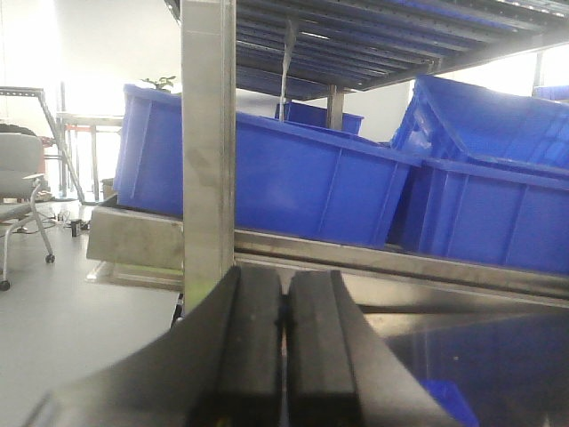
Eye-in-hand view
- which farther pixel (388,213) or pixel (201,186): pixel (388,213)
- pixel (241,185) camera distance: 66 centimeters
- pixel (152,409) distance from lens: 6 centimeters
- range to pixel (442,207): 67 centimeters
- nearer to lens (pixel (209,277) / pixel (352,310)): pixel (352,310)
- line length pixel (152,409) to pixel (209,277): 51 centimeters
